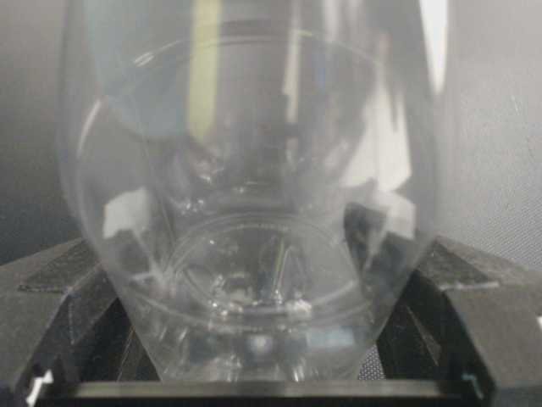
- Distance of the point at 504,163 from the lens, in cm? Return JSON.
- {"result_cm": 18.5}
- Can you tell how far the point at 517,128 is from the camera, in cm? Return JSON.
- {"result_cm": 19.3}
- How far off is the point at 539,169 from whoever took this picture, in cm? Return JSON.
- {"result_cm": 18.2}
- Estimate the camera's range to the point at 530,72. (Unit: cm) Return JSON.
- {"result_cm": 20.8}
